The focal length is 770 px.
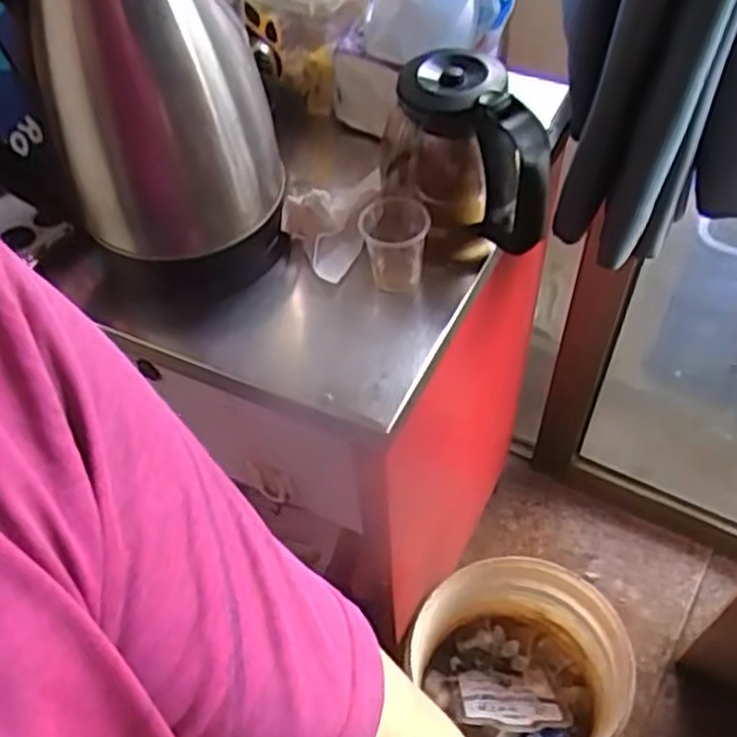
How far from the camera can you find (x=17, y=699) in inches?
7.15

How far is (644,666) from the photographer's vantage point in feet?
3.567

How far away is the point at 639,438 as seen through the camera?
1.180m

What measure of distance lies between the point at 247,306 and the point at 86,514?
431 mm

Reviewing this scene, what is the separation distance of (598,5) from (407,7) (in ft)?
0.480

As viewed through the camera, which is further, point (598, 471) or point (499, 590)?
point (598, 471)

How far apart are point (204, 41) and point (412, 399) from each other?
269 mm

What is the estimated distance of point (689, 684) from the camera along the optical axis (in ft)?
3.519

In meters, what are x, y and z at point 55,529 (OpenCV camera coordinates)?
(-0.080, 0.042, 0.195)

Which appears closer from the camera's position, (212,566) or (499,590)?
(212,566)

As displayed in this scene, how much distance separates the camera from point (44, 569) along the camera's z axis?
189mm

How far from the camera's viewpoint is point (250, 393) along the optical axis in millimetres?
563

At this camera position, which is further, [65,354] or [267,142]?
[267,142]

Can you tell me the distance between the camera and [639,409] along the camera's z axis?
1.188m

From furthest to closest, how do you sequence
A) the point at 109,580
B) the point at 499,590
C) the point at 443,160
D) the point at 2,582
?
the point at 499,590 > the point at 443,160 > the point at 109,580 > the point at 2,582

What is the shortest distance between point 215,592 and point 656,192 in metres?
0.506

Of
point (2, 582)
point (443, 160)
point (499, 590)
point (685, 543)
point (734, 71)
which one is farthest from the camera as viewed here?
point (685, 543)

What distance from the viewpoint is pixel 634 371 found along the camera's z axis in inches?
52.39

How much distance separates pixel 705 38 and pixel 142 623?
1.585ft

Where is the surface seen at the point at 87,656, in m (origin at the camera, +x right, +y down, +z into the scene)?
(-0.075, 0.077, 0.198)

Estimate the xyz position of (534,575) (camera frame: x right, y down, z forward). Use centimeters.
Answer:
(21.2, 26.5, 95.8)

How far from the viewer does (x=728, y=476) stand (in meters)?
1.104

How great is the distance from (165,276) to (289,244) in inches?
4.47
